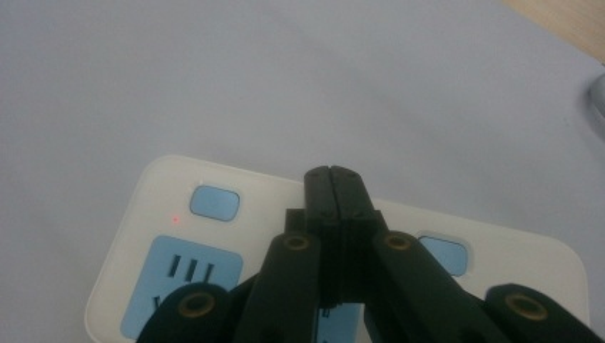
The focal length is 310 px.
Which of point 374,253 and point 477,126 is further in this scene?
point 477,126

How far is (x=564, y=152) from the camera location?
6.15 inches

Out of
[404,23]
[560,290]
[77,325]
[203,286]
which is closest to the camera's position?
[203,286]

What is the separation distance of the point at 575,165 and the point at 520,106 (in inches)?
1.54

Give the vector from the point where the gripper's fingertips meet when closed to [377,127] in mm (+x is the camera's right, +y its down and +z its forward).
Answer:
(30, -29, 48)

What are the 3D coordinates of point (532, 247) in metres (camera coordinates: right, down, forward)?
(0.083, 0.028, 0.111)

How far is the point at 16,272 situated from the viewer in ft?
0.447

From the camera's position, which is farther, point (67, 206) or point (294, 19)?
point (294, 19)

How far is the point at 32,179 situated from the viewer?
0.494 ft

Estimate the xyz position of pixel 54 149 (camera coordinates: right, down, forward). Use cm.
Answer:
(-12.5, -1.1, 15.6)

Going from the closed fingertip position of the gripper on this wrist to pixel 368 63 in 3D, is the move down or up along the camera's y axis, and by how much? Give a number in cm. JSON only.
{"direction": "up", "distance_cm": 6.7}

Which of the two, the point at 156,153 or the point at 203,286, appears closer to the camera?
the point at 203,286

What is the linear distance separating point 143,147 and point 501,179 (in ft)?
0.587

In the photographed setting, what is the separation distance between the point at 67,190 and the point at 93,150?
22 millimetres

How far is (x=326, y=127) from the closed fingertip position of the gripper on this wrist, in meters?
0.056

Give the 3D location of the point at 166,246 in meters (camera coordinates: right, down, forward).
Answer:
(-0.049, 0.027, 0.111)

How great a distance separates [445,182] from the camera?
15.1cm

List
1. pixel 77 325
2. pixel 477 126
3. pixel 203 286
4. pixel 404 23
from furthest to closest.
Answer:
1. pixel 404 23
2. pixel 477 126
3. pixel 77 325
4. pixel 203 286

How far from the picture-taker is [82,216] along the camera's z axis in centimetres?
14.5

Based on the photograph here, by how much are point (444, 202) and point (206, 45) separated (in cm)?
15.4

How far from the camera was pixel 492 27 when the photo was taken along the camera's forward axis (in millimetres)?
183

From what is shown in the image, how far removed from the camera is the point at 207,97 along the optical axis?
0.166 metres

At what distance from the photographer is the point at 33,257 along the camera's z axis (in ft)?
0.454

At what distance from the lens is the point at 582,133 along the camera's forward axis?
0.524 feet

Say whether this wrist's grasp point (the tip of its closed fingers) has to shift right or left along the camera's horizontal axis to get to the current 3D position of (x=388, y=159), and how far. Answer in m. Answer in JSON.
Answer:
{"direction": "right", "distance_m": 0.034}

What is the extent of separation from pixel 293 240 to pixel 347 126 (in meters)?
0.099

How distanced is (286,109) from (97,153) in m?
0.098
